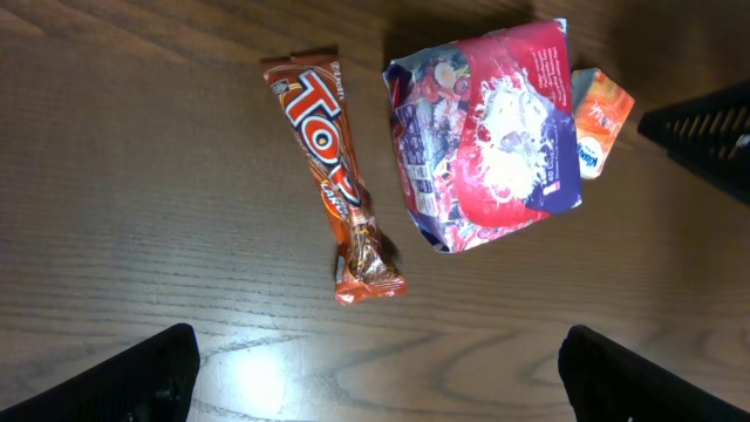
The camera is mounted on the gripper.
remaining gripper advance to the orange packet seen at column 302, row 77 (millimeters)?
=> 176 mm
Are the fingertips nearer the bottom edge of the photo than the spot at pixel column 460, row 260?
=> yes
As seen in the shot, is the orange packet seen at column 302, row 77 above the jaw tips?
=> yes
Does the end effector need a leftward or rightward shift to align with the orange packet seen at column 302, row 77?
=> left
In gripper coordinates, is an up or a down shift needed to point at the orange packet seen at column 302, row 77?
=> up
